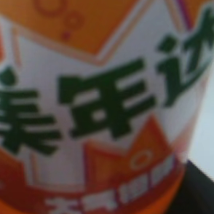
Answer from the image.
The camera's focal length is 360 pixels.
Q1. Any idea how far the surface at x=212, y=146 is from the surface at x=56, y=210? A rough figure will do.
A1. ~19 cm

Q2. Which is nearest the camera out of the surface at x=193, y=174 and the surface at x=52, y=192?
A2. The surface at x=52, y=192 is the nearer one.

Q3. Tell me how far into the scene the surface at x=212, y=146 sits, measured from the camera. A rough figure will do.
A3. It's 25 cm away.

Q4. distance from the surface at x=193, y=174 to the surface at x=42, y=179? A rough figure will do.
A4. Around 5 cm, point to point.

Q5. What's the distance to the surface at x=26, y=196 from the camera position? A rough figure will do.
A5. It's 7 cm away.

Q6. Camera-to-surface at x=56, y=210 range? A rough figure will do.
A6. Looks like 7 cm.

Q7. Find the distance between the surface at x=42, y=179 and the camera. A rough figure will do.
A7. 7 cm.

Q8. Report the depth value at the surface at x=42, y=198. A rough figure will do.
A8. Around 7 cm.

